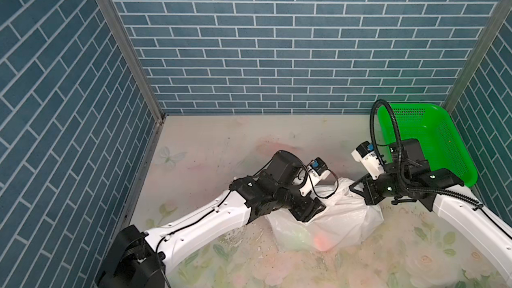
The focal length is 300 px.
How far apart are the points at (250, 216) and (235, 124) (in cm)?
70.9
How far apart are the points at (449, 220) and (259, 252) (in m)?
0.539
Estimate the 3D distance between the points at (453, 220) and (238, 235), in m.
0.604
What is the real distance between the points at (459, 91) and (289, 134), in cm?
68.4
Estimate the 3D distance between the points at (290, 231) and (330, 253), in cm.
14.8
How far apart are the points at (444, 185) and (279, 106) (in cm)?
80.0
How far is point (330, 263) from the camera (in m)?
0.861
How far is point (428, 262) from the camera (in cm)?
86.9
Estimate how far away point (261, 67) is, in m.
1.100
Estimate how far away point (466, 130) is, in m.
1.140
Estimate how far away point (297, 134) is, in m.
1.177
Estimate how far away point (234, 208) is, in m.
0.539
